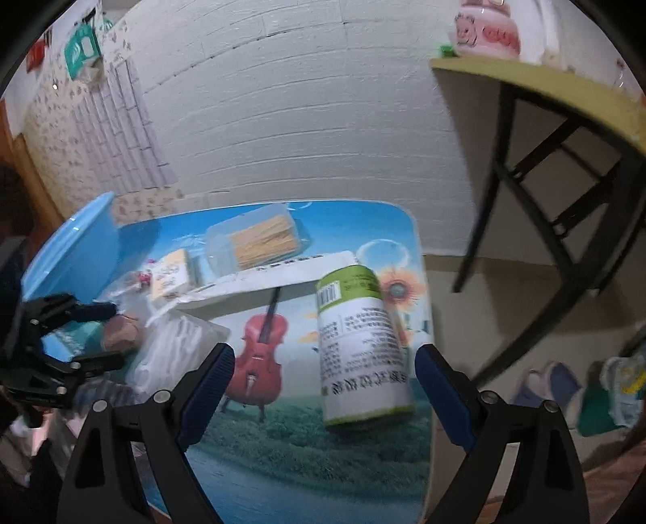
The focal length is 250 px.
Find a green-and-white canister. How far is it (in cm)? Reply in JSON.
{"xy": [359, 347], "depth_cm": 11.7}
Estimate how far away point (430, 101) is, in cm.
46.9
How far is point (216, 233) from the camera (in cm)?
24.4
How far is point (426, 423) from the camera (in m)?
0.122
